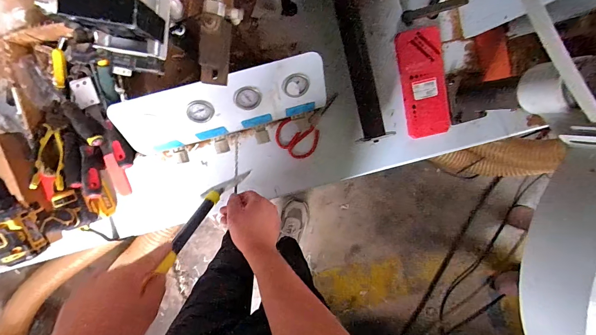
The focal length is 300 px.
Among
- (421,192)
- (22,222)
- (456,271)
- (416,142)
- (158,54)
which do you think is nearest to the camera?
(158,54)

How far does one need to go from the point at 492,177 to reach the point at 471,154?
27.2 centimetres

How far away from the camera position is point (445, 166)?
1385 millimetres

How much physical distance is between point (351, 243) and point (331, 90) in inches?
36.70

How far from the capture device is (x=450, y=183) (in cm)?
145.2

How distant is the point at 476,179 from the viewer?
4.987 feet

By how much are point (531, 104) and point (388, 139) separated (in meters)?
0.30

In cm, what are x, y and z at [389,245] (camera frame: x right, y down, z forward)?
(43.3, 37.1, 144.5)

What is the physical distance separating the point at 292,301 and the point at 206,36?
1.186 ft

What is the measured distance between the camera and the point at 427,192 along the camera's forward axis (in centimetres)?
141.2

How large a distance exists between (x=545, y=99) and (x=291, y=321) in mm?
502

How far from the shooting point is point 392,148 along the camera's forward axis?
751 millimetres

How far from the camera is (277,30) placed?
676 millimetres

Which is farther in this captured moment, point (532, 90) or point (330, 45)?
point (330, 45)

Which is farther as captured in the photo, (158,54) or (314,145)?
(314,145)

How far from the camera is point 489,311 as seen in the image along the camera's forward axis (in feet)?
4.90

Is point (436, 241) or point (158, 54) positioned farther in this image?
point (436, 241)

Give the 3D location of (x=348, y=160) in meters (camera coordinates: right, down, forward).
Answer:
(0.128, -0.017, 0.764)

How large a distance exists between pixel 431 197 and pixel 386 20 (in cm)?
97.7

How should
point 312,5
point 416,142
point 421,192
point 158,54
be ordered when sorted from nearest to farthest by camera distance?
point 158,54 < point 312,5 < point 416,142 < point 421,192

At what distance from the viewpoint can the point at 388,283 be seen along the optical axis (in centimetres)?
144.9

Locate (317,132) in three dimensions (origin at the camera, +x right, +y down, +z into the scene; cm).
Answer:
(4.6, -8.1, 70.8)

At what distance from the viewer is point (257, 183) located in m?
0.73
